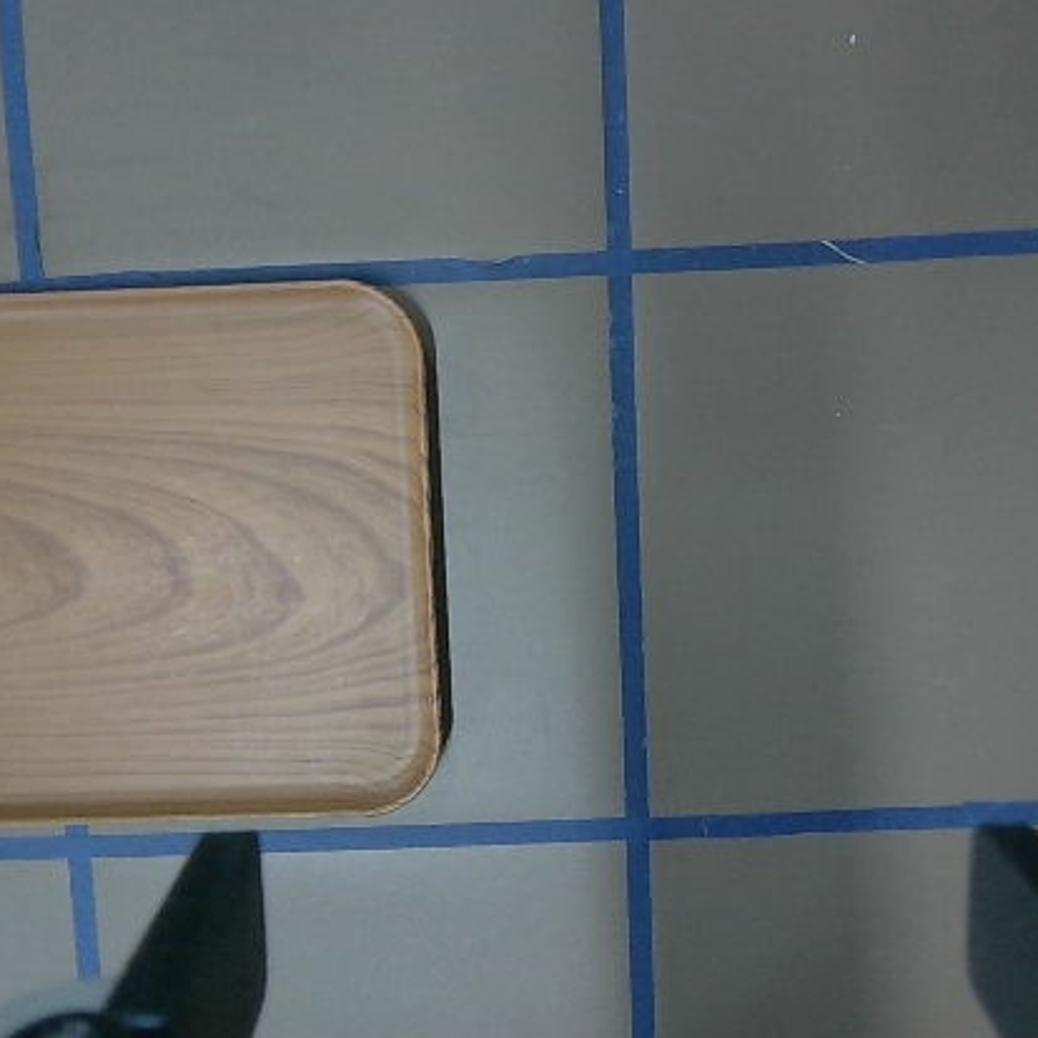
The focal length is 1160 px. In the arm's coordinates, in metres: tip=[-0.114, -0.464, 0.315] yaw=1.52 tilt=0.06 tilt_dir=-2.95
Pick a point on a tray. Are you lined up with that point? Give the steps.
Tray: pixel (63, 555)
Spot straight below the gripper: (566, 537)
Error right in the picture ~ -0.213 m
Error up in the picture ~ -0.005 m
Picture right, in the arm's axes = (cos(yaw), sin(yaw)) = (cos(1.52), sin(1.52)) = (0.051, 0.999)
Picture up, in the arm's axes = (-sin(yaw), cos(yaw)) = (-0.999, 0.051)
Move = error right * picture right + error up * picture up = -0.213 * (0.051, 0.999) + (-0.005) * (-0.999, 0.051) = (-0.006, -0.213) m
New position = tip + move = (-0.114, -0.464) + (-0.006, -0.213) = (-0.120, -0.677) m
Length of the move = sqrt((-0.006)**2 + (-0.213)**2) = 0.213 m
Lined up (within 0.02 m)? 0.213 >= 0.02, so no
